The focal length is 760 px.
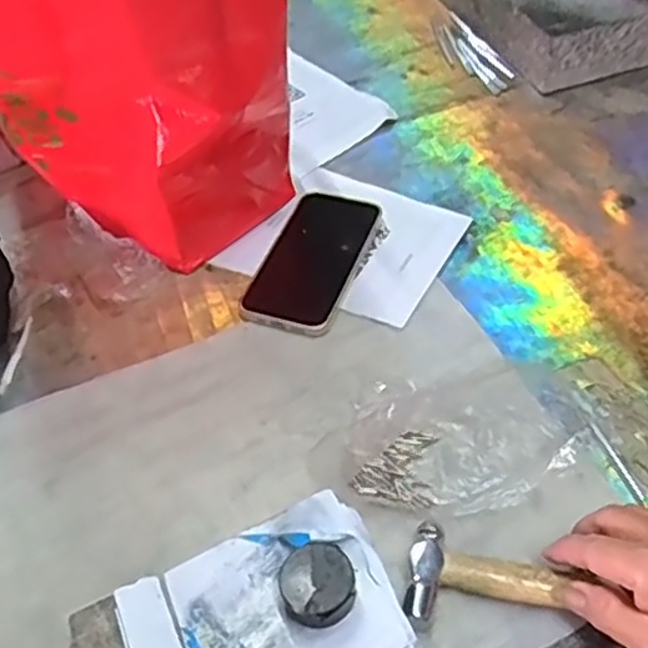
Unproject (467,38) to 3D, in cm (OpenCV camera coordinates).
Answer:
(15.4, -30.5, 81.4)

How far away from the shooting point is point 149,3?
447mm

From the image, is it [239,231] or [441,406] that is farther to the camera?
[239,231]

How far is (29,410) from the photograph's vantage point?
53.8cm

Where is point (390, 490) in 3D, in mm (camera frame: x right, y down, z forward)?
(42, 106, 483)

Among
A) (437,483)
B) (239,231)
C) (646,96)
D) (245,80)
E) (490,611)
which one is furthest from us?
(646,96)

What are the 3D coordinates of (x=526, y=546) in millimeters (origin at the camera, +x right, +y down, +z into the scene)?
(123, 135, 454)

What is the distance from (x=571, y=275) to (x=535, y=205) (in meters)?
0.094

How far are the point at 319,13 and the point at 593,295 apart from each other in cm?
47.1

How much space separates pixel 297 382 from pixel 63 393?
0.543 ft

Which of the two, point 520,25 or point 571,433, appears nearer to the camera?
point 571,433

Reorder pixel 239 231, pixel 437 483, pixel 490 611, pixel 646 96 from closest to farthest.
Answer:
pixel 490 611, pixel 437 483, pixel 239 231, pixel 646 96

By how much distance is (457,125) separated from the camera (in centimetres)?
72.3

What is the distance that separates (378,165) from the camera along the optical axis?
2.268 feet

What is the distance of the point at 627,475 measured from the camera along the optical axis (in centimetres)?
48.3

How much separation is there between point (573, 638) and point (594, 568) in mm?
48

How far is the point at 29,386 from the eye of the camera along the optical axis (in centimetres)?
55.0

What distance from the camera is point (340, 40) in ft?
2.685

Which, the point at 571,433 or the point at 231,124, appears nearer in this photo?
the point at 571,433

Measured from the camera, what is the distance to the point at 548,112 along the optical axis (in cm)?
73.2

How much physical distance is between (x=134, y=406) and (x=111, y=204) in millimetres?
170

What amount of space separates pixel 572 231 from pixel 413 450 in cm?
24.9

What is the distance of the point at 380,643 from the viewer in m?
0.385
